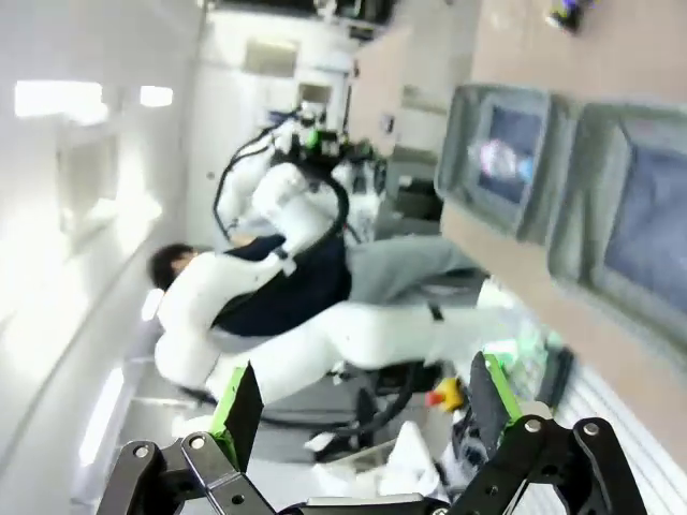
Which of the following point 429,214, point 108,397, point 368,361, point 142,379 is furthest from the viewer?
point 142,379

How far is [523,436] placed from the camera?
0.289 ft

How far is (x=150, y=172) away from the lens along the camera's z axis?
11.606 ft

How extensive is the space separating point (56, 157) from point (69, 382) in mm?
1397

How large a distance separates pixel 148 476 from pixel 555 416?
750 mm

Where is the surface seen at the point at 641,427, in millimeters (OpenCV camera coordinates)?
(451, 242, 430)

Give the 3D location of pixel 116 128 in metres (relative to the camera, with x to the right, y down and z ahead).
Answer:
(-1.754, -1.077, 2.574)

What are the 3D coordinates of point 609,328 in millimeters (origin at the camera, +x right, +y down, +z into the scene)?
(322, 75, 393)

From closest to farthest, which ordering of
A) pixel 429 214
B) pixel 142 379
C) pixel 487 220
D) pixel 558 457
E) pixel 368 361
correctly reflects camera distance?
pixel 558 457 → pixel 487 220 → pixel 368 361 → pixel 429 214 → pixel 142 379

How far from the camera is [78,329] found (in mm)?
2186

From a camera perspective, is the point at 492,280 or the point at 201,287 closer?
the point at 201,287

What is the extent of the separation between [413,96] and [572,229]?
127.9 cm

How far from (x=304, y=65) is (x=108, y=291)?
368.2 centimetres

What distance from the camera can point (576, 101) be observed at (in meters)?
0.434

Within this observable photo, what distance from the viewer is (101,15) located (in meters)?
1.903

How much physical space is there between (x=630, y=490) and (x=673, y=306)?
1.185 ft

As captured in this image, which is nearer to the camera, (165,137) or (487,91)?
(487,91)

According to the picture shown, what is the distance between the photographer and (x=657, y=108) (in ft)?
0.835

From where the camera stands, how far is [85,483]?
76.32 inches

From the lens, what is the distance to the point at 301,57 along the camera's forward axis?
15.225 feet

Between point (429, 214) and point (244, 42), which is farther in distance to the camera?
point (244, 42)

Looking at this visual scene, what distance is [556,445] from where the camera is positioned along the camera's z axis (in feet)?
0.284

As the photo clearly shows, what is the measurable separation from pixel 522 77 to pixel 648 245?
385 millimetres
